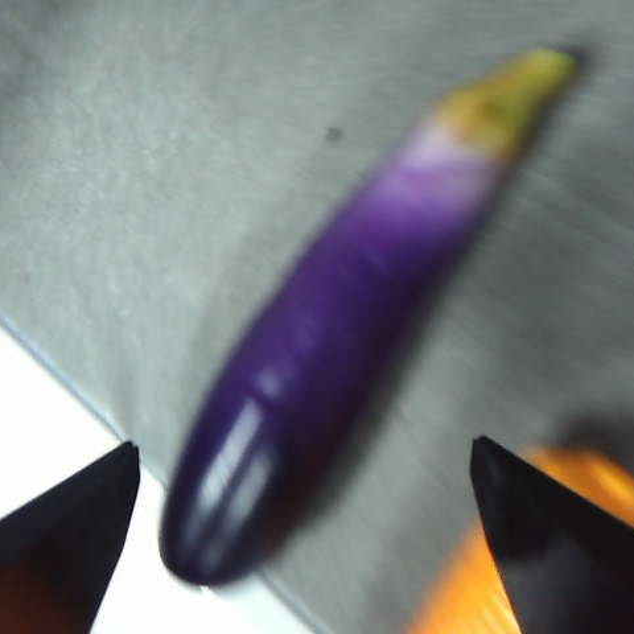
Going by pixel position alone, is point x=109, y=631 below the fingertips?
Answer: Yes.
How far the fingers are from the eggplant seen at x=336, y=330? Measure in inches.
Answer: Close to 2.9 in.
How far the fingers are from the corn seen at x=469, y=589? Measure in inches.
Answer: Close to 3.0 in.
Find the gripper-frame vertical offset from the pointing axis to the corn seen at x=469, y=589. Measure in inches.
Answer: You'd move 2.3 in down.
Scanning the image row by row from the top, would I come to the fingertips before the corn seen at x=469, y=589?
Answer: Yes.
